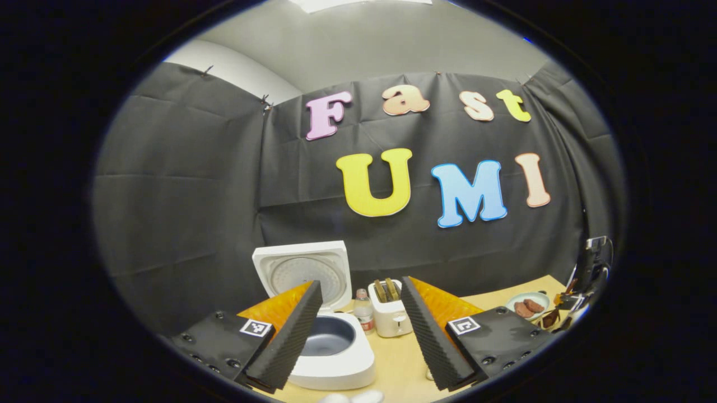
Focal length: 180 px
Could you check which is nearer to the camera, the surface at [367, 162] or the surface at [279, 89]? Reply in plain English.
I'd say the surface at [367, 162].

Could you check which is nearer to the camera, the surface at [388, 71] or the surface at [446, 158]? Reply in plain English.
I'd say the surface at [446, 158].

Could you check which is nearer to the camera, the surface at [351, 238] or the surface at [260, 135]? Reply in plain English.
I'd say the surface at [351, 238].

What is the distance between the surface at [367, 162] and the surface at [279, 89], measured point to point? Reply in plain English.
About 2.292 m, straight-line.

